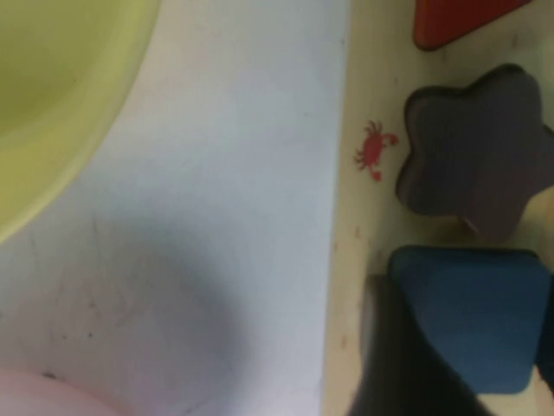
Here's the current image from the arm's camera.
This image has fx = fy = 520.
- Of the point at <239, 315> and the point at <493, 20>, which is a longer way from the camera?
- My answer is the point at <239, 315>.
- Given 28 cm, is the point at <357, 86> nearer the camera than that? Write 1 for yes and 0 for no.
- 1
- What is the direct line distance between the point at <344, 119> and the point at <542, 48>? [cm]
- Estimated: 4.4 cm.
